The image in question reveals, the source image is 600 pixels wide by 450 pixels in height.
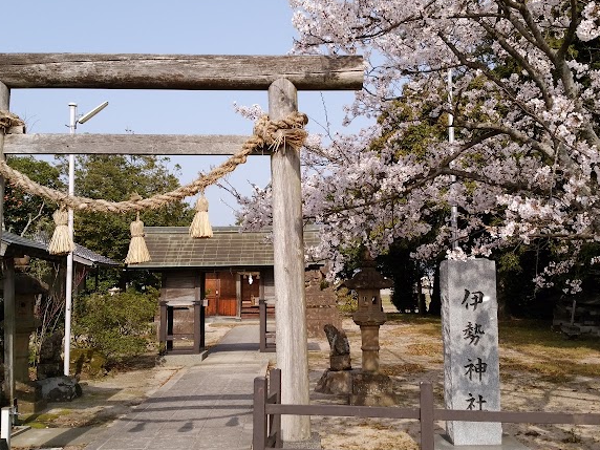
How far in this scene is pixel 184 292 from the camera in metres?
17.3

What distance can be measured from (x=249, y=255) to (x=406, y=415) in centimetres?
1383

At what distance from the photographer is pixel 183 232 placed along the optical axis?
18.7 m

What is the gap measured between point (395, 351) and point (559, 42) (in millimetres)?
10330

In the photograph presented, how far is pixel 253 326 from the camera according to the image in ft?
91.8

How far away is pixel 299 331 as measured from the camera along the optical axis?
545 centimetres

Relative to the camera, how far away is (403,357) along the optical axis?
16766 millimetres

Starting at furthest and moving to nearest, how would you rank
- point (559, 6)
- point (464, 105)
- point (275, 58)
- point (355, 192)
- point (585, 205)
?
point (464, 105) → point (355, 192) → point (559, 6) → point (585, 205) → point (275, 58)

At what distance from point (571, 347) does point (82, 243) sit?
21291 mm

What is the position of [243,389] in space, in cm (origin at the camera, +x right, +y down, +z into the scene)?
(-117, 344, 1199)

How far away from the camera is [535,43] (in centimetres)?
758

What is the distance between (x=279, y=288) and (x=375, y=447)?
3555 mm

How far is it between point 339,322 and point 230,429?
12.3 meters

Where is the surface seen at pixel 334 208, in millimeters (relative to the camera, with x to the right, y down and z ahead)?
(519, -254, 8648)

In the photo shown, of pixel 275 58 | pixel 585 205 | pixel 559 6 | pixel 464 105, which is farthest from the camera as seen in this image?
pixel 464 105

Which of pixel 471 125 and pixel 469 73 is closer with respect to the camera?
pixel 471 125

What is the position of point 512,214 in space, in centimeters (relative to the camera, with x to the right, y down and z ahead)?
(262, -13, 700)

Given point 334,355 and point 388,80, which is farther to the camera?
point 334,355

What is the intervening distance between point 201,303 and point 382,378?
798 cm

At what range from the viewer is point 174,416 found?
9551 mm

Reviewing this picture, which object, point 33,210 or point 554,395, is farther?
point 33,210

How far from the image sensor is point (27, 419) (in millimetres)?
9427

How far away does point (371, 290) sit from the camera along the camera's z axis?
10797 mm
